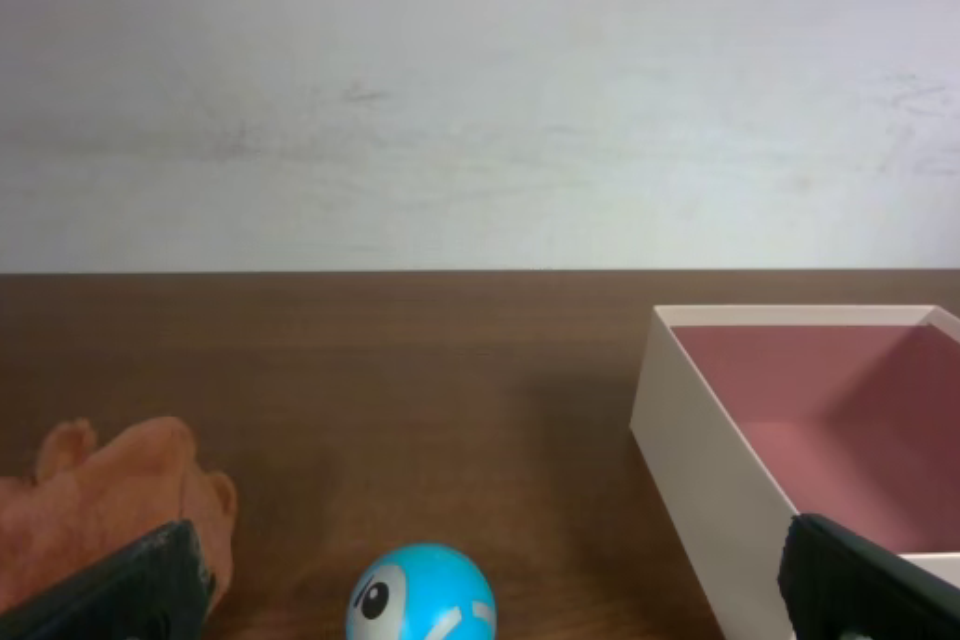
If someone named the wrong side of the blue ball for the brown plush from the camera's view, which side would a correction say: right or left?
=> left
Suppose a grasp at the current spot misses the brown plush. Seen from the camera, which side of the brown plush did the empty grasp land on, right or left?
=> right
